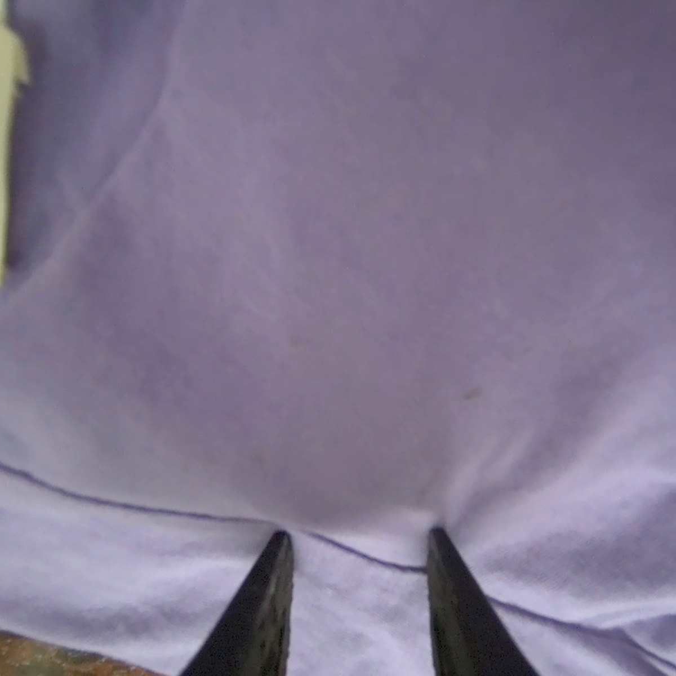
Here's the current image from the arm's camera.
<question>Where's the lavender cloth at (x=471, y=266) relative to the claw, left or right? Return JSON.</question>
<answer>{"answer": "right"}</answer>
